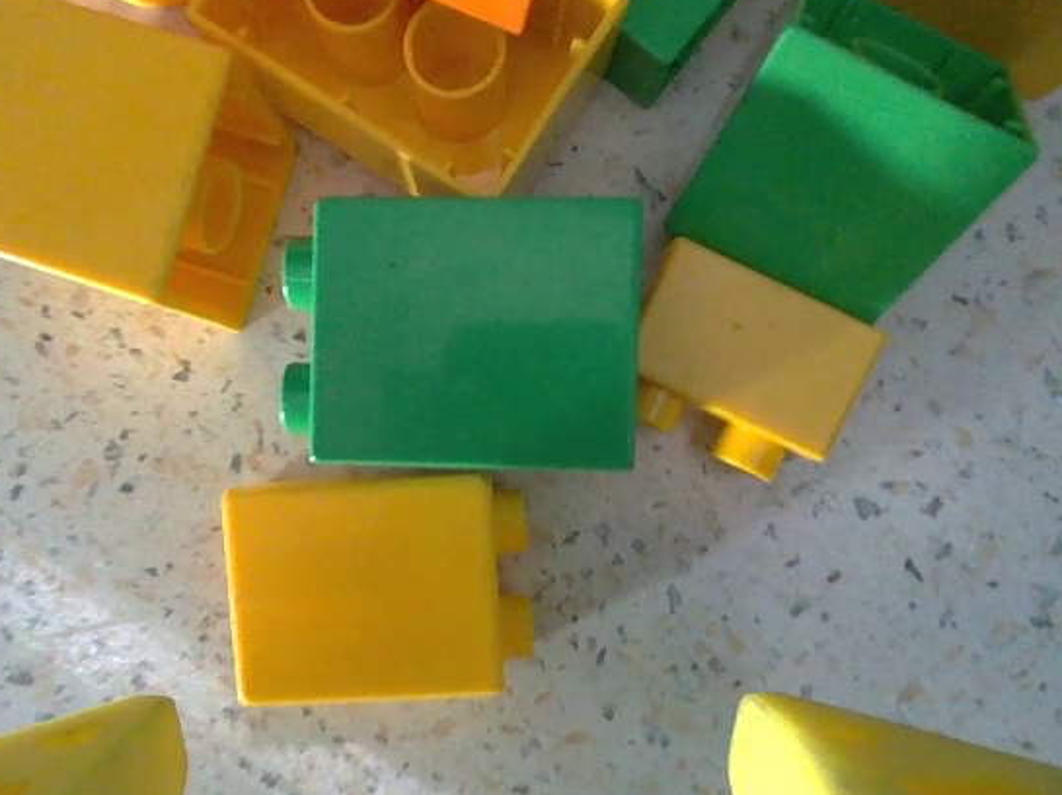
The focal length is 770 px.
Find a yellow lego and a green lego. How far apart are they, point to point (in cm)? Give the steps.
Yellow lego: pixel (365, 597), depth ≈ 10.7 cm
Green lego: pixel (476, 320), depth ≈ 8.8 cm
Gap across the image ≈ 3.8 cm
Depth gap = 10.7 − 8.8 = 1.9 cm
Straight-line distance = √(gap across the image² + depth gap²) = √(3.8² + 1.9²) = 4.2 cm
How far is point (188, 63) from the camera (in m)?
0.089
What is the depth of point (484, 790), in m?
0.123
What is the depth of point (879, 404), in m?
0.116
